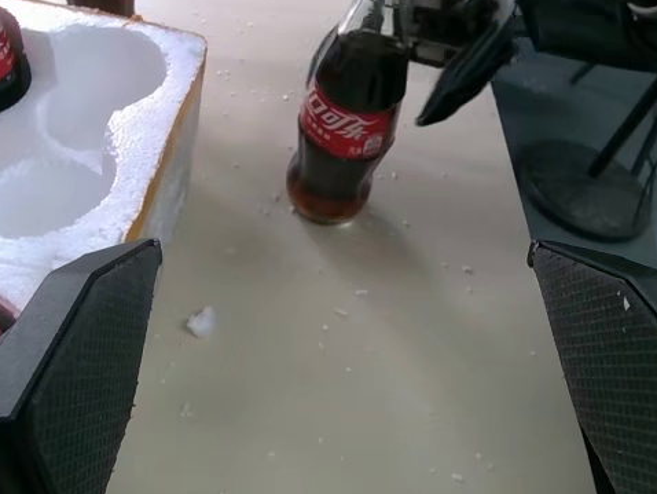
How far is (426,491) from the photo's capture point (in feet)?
0.836

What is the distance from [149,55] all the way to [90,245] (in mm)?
124

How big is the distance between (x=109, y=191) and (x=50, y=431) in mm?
166

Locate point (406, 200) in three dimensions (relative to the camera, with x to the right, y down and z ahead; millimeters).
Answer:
(52, -32, 372)

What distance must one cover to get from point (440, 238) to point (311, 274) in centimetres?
9.5

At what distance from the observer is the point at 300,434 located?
0.256m

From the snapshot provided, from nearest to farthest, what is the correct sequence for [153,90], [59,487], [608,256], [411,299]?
1. [59,487]
2. [608,256]
3. [153,90]
4. [411,299]

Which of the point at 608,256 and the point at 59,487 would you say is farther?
the point at 608,256

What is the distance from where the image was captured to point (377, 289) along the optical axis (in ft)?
1.050

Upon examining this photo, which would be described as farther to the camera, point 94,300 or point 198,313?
point 198,313

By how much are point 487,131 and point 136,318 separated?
1.315ft

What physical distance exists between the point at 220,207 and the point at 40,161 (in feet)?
0.373

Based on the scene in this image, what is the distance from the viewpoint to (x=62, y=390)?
63 mm

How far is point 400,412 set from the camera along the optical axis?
275 millimetres

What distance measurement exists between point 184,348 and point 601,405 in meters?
0.216

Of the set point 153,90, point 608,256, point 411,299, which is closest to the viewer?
point 608,256

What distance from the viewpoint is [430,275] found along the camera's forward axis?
1.100 feet

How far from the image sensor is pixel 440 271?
340 millimetres

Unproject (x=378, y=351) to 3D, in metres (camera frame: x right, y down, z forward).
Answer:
(0.026, 0.055, 0.294)

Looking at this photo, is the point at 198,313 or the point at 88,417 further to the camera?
the point at 198,313

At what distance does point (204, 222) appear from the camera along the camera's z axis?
12.56 inches

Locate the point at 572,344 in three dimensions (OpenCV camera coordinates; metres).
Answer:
(0.040, 0.016, 0.091)

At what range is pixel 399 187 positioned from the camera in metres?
0.377
